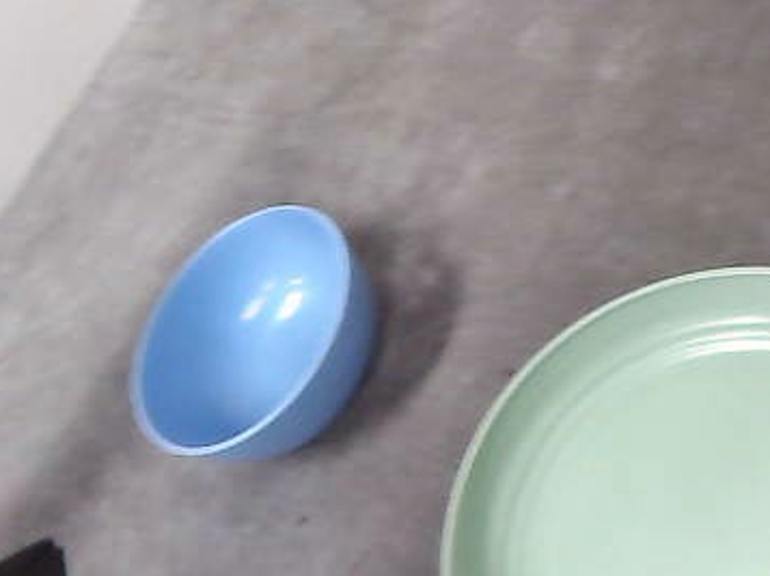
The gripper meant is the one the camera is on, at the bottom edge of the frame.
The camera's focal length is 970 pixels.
(1) The bowl at x=251, y=335: left or right of the hand?
Solution: left
(2) The plate at x=747, y=551: left or right of the hand?
Solution: right
(3) Along the line the hand is pointing, how far ahead of the fingertips does the plate at x=747, y=551 lie?
Solution: 17.8 centimetres
